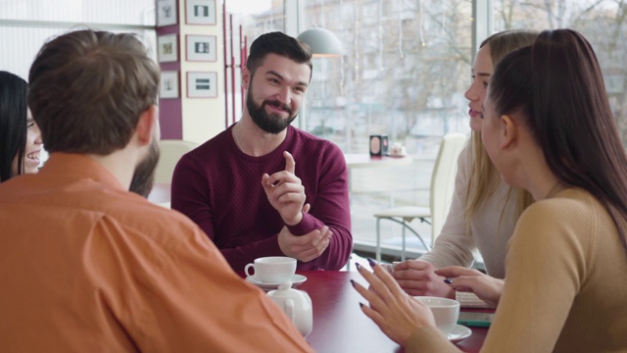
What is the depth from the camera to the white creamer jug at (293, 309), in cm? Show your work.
Edge pixels: (269, 291), (308, 335)
Actual span across the line of sight ≈ 11.2 cm
Span in the image = √((308 − 269)² + (335 − 291)²) = 59 px
Focal length ≈ 810 px
Depth = focal length × actual span ÷ span in the image = 810 × 11.2 ÷ 59 = 153.8 cm
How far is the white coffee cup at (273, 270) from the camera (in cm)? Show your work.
Edge pixels: (244, 269), (296, 269)
Actual span across the line of sight ≈ 12.2 cm
Span in the image = 296 − 244 = 52 px
Depth = focal length × actual span ÷ span in the image = 810 × 12.2 ÷ 52 = 190.0 cm
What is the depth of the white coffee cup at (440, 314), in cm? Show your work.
Edge pixels: (415, 296), (446, 336)
Actual span across the line of sight ≈ 9.5 cm
Span in the image = √((446 − 415)² + (336 − 296)²) = 51 px
Depth = focal length × actual span ÷ span in the image = 810 × 9.5 ÷ 51 = 150.9 cm
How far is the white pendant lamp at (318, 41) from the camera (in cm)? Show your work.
Edge pixels: (297, 39), (339, 39)
Actual span across the line of sight ≈ 31.3 cm
Span in the image = 339 − 297 = 42 px
Depth = focal length × actual span ÷ span in the image = 810 × 31.3 ÷ 42 = 603.6 cm
